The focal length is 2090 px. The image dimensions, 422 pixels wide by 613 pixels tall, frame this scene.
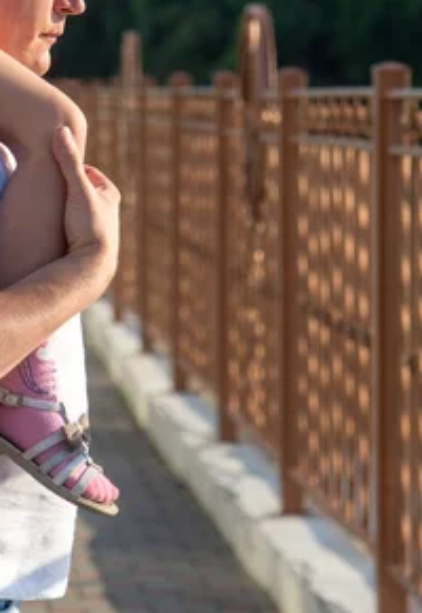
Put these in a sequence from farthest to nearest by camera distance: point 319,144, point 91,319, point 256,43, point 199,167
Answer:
point 91,319, point 199,167, point 256,43, point 319,144

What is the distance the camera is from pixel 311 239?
6751 millimetres

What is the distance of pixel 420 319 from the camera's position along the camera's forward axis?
5.12 meters

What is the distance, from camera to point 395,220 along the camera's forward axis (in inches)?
211

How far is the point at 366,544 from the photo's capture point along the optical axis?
5862 millimetres

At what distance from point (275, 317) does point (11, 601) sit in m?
5.46

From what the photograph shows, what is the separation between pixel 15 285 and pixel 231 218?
22.1 feet

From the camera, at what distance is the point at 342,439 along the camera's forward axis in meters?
6.19

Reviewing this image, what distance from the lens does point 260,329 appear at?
8013 mm

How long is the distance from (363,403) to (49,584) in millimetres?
3751

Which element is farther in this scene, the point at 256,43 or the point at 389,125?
the point at 256,43

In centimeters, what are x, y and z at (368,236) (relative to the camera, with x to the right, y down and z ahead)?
(43, -19, 574)

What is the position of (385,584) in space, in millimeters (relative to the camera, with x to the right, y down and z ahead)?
(449, 719, 5490)

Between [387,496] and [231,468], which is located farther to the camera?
[231,468]

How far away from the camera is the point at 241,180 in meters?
8.08

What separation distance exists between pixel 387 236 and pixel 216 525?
2862 mm

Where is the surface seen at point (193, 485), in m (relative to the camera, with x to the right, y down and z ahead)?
(-0.08, 0.75, 8.78)

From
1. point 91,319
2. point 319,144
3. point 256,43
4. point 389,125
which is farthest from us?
point 91,319

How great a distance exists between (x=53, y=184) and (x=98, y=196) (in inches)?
2.6

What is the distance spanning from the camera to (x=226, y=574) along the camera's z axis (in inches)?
284

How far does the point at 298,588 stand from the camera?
6.20 meters

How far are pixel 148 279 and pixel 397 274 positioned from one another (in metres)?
6.98

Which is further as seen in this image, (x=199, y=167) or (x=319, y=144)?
(x=199, y=167)
